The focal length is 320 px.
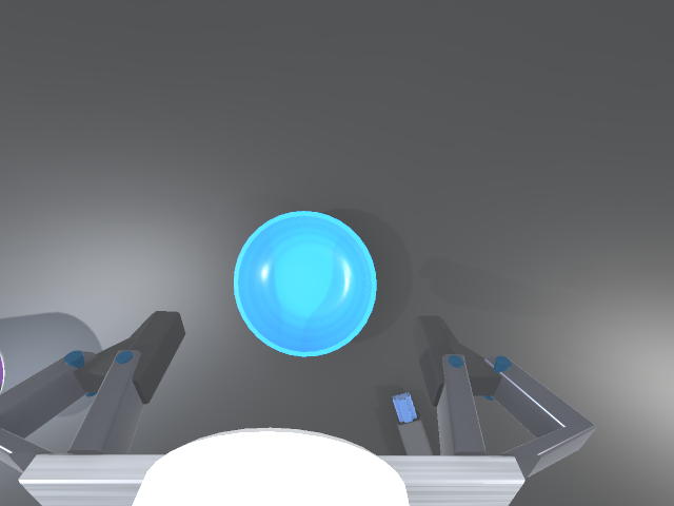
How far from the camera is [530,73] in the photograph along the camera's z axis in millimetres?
206

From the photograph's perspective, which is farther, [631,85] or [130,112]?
[130,112]

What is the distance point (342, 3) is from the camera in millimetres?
220

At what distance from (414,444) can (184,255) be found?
20.5cm

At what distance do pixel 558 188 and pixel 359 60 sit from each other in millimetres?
156

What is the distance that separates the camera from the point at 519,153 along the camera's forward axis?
20.8 centimetres

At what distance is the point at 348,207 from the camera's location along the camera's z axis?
22.2 cm

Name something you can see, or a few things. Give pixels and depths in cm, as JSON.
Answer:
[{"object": "plug", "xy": [411, 426], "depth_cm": 20.7}, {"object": "bowl", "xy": [304, 284], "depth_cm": 22.3}]

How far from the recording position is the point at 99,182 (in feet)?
0.801

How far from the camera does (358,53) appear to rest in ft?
0.719

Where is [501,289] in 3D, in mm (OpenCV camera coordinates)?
(109, 24, 211)

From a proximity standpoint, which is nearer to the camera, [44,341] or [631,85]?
[631,85]

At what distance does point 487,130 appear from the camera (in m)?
0.210

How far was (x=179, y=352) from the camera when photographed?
239 mm

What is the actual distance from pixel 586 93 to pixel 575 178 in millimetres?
54

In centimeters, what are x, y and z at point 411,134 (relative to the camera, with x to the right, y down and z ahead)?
(5.0, -8.0, 21.6)

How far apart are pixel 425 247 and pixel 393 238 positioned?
0.89 inches
